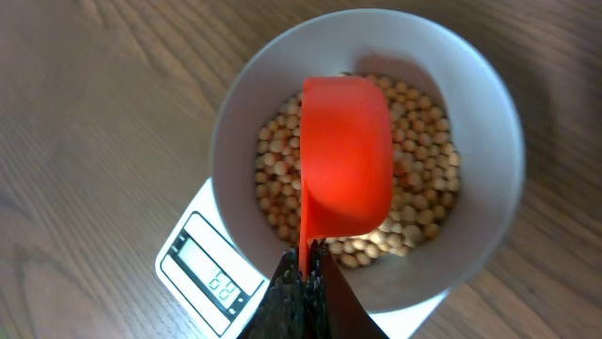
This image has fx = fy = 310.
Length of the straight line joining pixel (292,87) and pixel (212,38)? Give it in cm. About 12.5 centimetres.
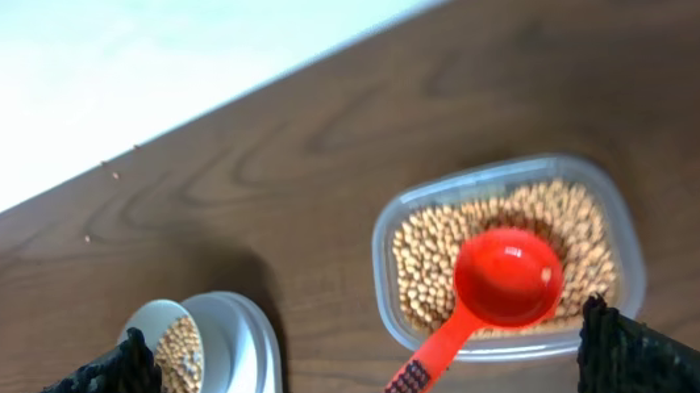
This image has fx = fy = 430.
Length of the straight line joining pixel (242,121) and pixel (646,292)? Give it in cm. About 43.5 centimetres.
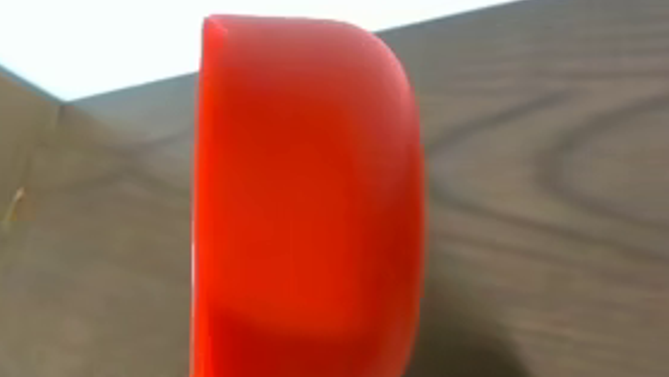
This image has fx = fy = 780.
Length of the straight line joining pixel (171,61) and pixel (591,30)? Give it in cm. About 44.4 centimetres.
